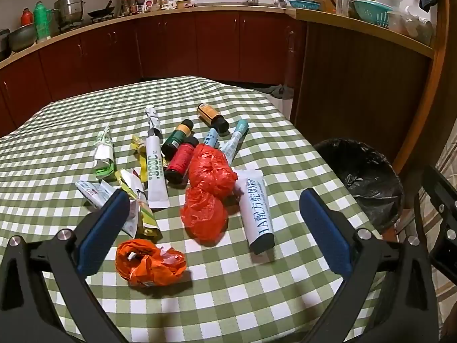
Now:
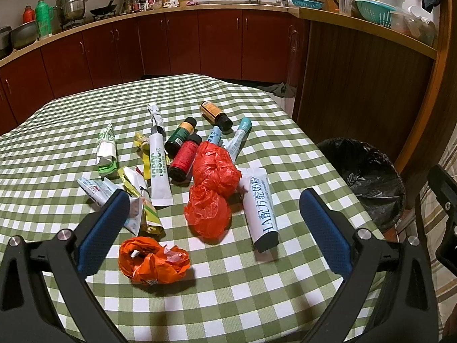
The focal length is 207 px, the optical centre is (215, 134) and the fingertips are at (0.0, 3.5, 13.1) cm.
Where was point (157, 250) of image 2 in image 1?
[154, 252]
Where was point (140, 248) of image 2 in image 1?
[137, 250]
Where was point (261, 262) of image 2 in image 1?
[257, 263]
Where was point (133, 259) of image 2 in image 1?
[130, 261]
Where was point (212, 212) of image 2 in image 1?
[208, 215]
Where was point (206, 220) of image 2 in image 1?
[202, 222]
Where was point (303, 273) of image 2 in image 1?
[299, 275]
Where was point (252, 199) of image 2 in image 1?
[248, 201]
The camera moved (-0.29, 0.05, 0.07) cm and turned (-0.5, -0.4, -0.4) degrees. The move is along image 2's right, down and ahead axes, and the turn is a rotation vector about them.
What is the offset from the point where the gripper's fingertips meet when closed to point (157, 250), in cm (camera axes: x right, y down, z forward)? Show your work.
Match in image 1: (154, 252)
Lens distortion: too large to triangulate
Estimated depth ≈ 14.5 cm
Right of the camera ≈ -4.7 cm
Down from the camera ≈ 9.4 cm
From the fingertips = (right, down, depth) - fingertips = (-4.7, 9.4, 14.5) - (0.0, 3.5, 13.1) = (-4.7, 5.9, 1.4) cm
Between the fingers? no
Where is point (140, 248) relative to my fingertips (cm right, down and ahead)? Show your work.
Match in image 1: (137, 250)
Lens distortion: too large to triangulate
Estimated depth ≈ 13.8 cm
Right of the camera ≈ -5.9 cm
Down from the camera ≈ 9.0 cm
From the fingertips = (right, down, depth) - fingertips = (-5.9, 9.0, 13.8) - (0.0, 3.5, 13.1) = (-5.9, 5.5, 0.7) cm
Between the fingers? no
